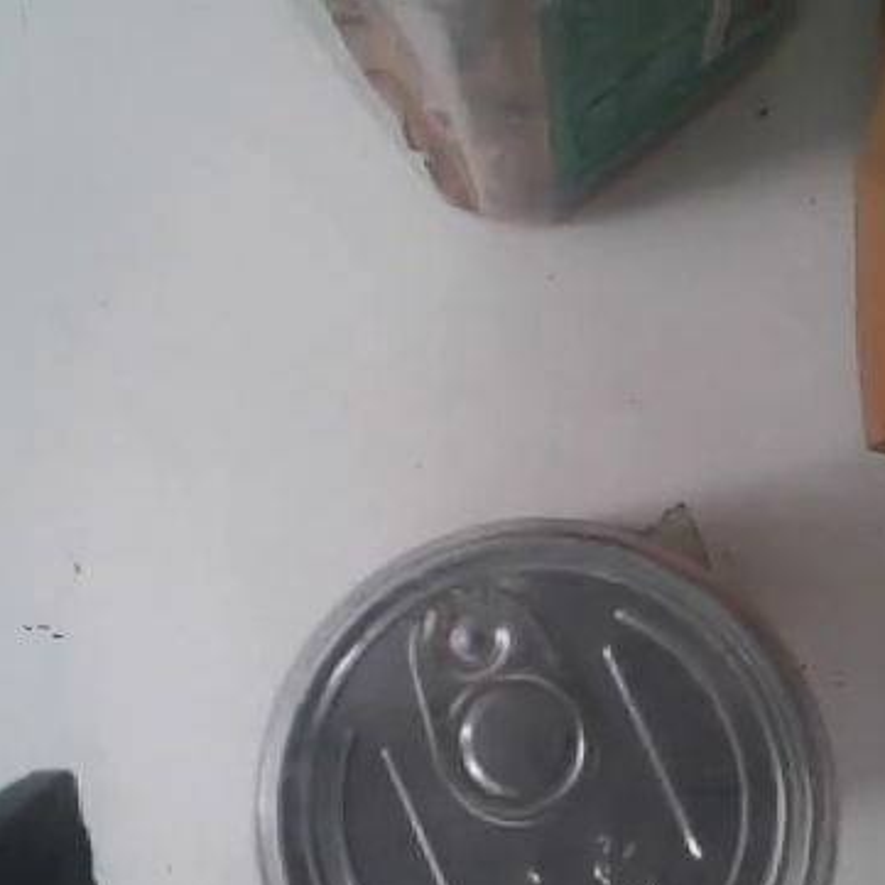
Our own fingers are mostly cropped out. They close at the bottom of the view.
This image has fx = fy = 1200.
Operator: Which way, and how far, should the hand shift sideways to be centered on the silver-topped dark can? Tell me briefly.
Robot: 0.1 cm left or so.
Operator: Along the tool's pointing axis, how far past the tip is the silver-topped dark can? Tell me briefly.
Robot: About 3.1 cm.
